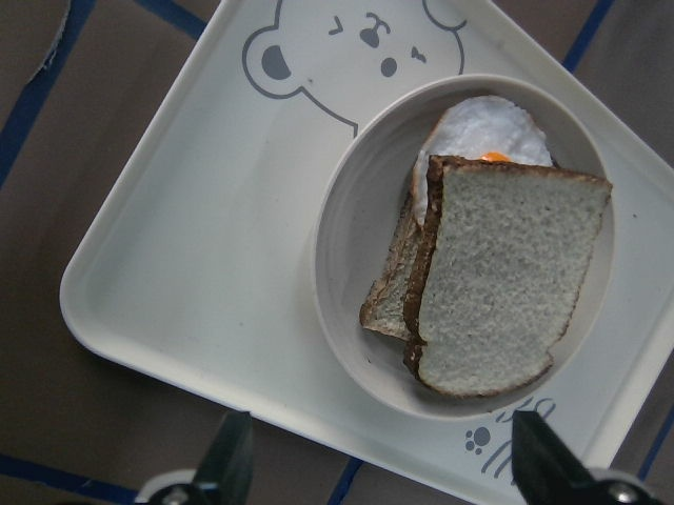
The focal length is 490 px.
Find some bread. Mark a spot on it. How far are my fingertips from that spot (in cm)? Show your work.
Where the fingertips would meet: pixel (377, 429), depth: about 16.0 cm
Bread: pixel (503, 251), depth: about 25.3 cm
Ahead = object depth - fingertip depth = 25.3 - 16.0 = 9.3 cm
Right of the fingertips: about 7.2 cm
Down from the fingertips: about -5.8 cm
Straight-line distance = sqrt(ahead^2 + right^2 + down^2) = sqrt(9.3^2 + 7.2^2 + (-5.8)^2) = 13.1 cm
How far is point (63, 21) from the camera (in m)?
0.235
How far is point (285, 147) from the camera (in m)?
0.270
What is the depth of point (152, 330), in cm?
26.1
